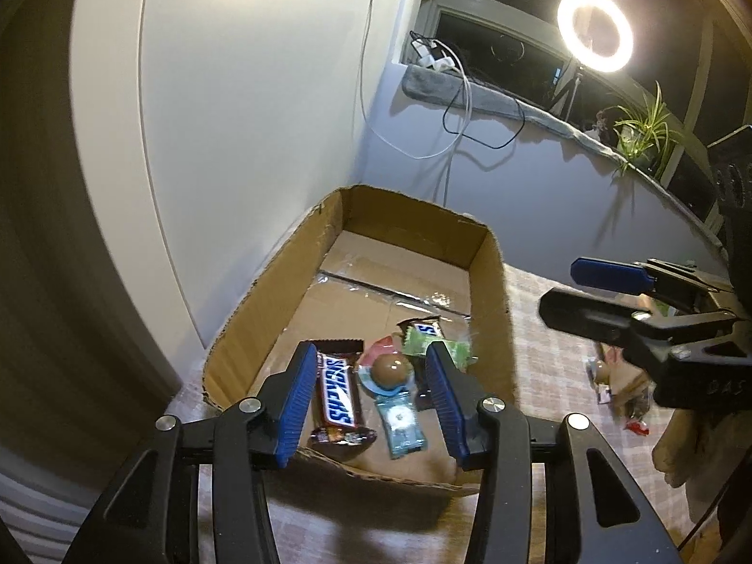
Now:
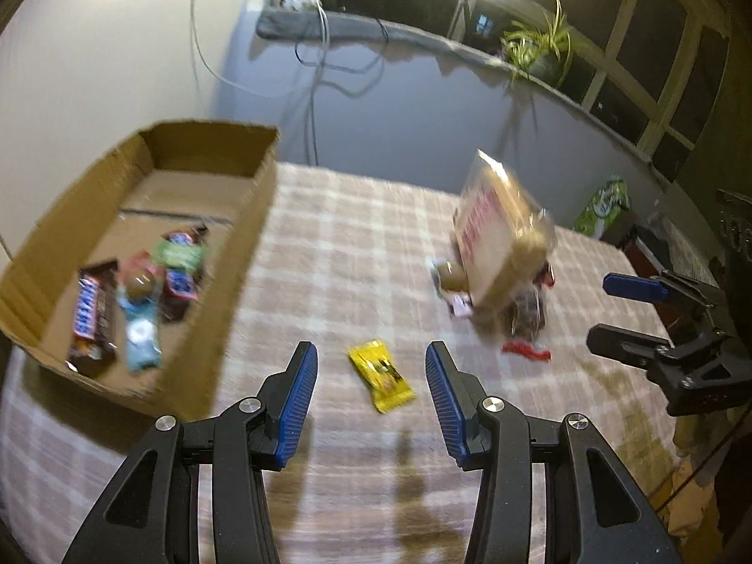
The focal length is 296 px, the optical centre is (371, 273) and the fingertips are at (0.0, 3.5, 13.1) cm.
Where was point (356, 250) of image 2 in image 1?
[541, 347]
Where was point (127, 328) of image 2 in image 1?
[384, 413]
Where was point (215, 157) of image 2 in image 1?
[416, 234]
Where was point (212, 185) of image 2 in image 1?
[420, 265]
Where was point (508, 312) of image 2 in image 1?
[632, 401]
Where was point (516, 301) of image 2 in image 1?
[640, 393]
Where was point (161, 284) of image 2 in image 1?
[413, 373]
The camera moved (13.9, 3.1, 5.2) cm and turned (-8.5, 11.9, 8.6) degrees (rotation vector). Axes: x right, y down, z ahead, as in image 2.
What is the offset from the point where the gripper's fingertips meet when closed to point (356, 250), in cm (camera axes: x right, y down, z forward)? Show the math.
In image 1: (541, 347)
Lens distortion: too large to triangulate
Depth by eye ≈ 25.2 cm
Right of the camera = (x - centre x) * depth / focal length = (356 - 371) * 25.2 / 296 = -1.3 cm
Down from the camera = (y - centre y) * depth / focal length = (250 - 273) * 25.2 / 296 = -2.0 cm
From the fingertips = (right, down, depth) - fingertips = (-1.3, -2.0, 25.2) - (0.0, 3.5, 13.1) = (-1.3, -5.5, 12.1) cm
If I closed now, would that point be between the fingertips? no
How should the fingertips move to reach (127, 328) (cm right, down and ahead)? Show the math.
In image 1: (384, 413)
Lens distortion: too large to triangulate
Depth by eye ≈ 14.2 cm
Right of the camera ≈ -16.1 cm
Down from the camera ≈ 3.6 cm
From the fingertips = (right, down, depth) - fingertips = (-16.1, 3.6, 14.2) - (0.0, 3.5, 13.1) = (-16.1, 0.1, 1.1) cm
If I closed now, would that point be between the fingertips? no
